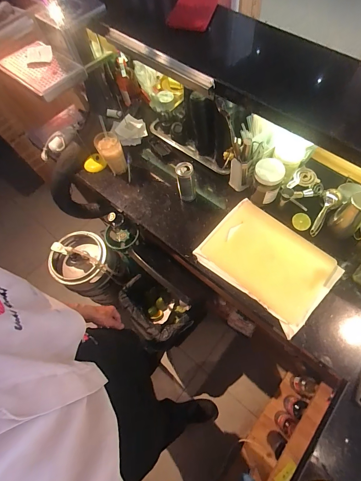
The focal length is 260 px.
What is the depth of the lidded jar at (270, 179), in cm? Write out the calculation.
Edge pixels: (270, 157), (261, 206)
Real size ≈ 16.0 cm
Size in pixels = sqrt((270 - 261)^2 + (206 - 157)^2) = 50 px
Depth = focal length * real size / size in pixels = 260 * 16.0 / 50 = 83.2 cm
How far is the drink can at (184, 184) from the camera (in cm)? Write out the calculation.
Edge pixels: (183, 162), (188, 202)
Real size ≈ 13.6 cm
Size in pixels = sqrt((188 - 183)^2 + (202 - 162)^2) = 40 px
Depth = focal length * real size / size in pixels = 260 * 13.6 / 40 = 88.4 cm
